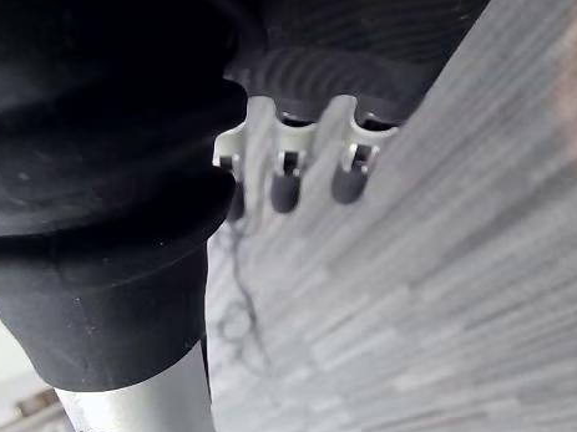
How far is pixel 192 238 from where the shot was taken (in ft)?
0.219

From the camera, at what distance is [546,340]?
62.7 cm

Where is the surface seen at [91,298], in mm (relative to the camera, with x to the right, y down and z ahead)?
(-37, 16, 69)

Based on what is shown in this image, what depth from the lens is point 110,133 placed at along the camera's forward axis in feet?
0.174

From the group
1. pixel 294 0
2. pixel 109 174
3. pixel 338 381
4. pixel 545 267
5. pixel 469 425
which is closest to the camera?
pixel 109 174

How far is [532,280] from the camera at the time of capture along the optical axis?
622 millimetres

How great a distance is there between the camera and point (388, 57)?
4.18 inches

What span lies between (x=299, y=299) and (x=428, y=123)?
1.971ft

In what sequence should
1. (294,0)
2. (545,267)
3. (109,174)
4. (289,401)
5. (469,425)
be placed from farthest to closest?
(289,401) > (469,425) > (545,267) > (294,0) > (109,174)

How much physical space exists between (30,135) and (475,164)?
68.7cm

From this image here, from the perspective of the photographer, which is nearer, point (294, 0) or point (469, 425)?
point (294, 0)

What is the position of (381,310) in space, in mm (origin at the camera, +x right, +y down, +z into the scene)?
(216, 220, 864)

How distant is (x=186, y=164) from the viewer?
65mm

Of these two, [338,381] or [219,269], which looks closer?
[338,381]

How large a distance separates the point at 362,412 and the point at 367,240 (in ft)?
1.685

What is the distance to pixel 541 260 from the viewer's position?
607mm

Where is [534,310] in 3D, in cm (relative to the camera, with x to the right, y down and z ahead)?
(40.6, 15.8, 63.0)

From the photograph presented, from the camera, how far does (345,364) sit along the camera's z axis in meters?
1.004

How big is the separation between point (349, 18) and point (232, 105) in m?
0.036

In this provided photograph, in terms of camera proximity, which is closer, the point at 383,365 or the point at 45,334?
the point at 45,334

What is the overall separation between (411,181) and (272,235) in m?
0.477

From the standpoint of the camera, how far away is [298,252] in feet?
3.373

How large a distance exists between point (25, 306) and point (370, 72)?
10.4 centimetres
